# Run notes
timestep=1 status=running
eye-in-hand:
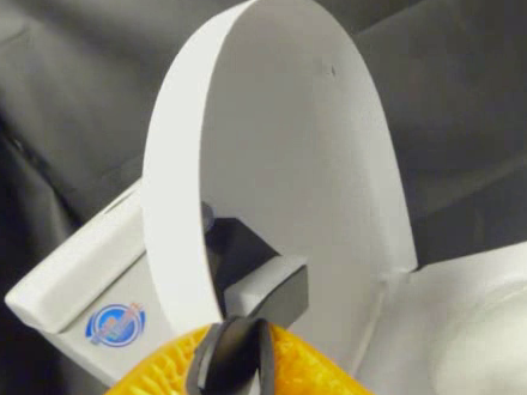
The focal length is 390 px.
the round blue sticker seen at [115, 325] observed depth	0.26 m
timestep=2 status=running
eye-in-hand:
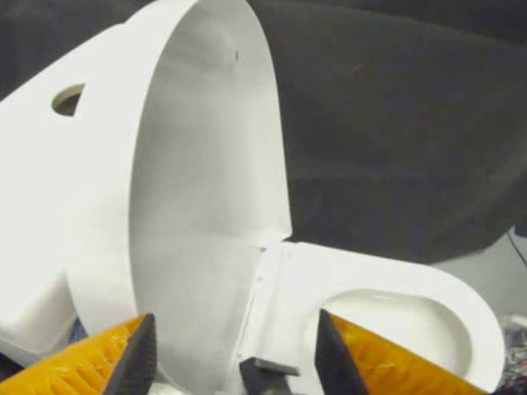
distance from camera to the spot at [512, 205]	0.97 m
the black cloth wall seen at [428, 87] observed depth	0.67 m
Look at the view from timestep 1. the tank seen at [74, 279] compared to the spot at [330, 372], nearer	The spot at [330, 372]
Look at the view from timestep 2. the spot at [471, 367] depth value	0.41 m
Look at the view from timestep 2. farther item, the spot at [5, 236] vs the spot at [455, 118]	The spot at [455, 118]
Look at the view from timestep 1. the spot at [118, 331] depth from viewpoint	0.26 m
